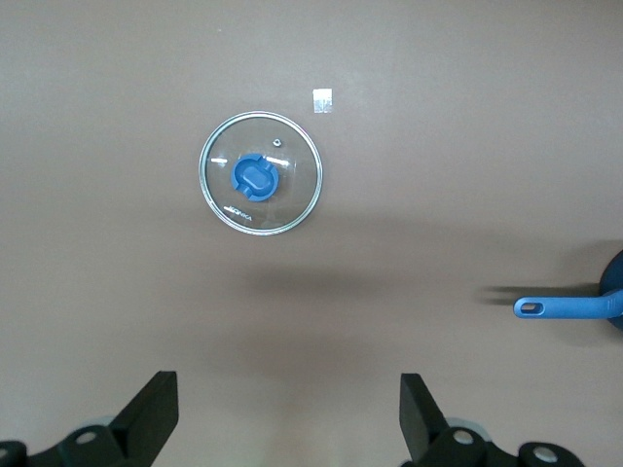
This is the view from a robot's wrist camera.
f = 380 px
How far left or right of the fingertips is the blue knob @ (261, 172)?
Centering the tool tip on the blue knob @ (261, 172) calls for a sideways translation of 5.8 cm left.

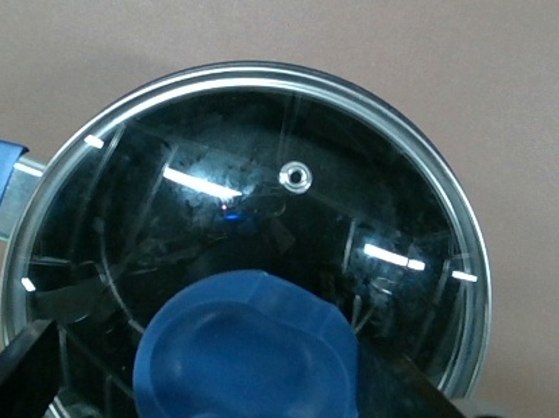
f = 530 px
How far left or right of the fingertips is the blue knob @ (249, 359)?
Centering the tool tip on the blue knob @ (249, 359) calls for a sideways translation of 1.1 cm right.

